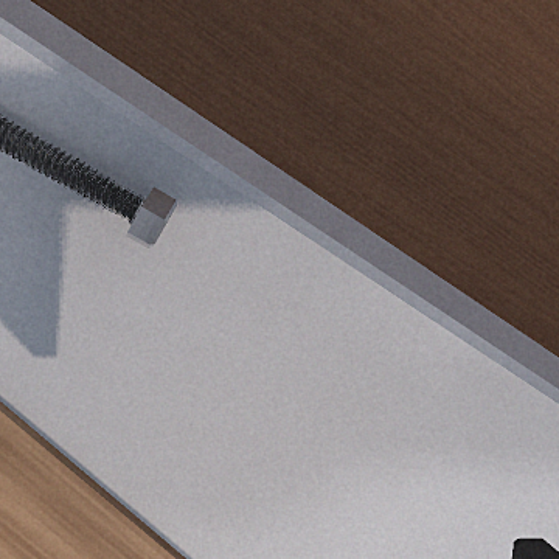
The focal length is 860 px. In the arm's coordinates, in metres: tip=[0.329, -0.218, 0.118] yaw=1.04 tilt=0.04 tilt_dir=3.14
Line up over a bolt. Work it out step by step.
Bolt: pixel (61, 166)
Where the gripper would land: (265, 439)
Offset right in the picture ≈ -0.034 m
Offset up in the picture ≈ 0.059 m
Picture right, in the arm's axes = (cos(yaw), sin(yaw)) = (cos(1.04), sin(1.04)) = (0.506, 0.862)
Picture up, in the arm's axes = (-sin(yaw), cos(yaw)) = (-0.862, 0.506)
Move = offset right × picture right + offset up × picture up = -0.034 × (0.506, 0.862) + 0.059 × (-0.862, 0.506) = (-0.068, 0.001) m
Target = tip + move = (0.329, -0.218) + (-0.068, 0.001) = (0.261, -0.217) m
Length of the move = √((-0.068)² + 0.001²) = 0.068 m
Already lined up (within 0.02 m)? 0.068 ≥ 0.02, so no
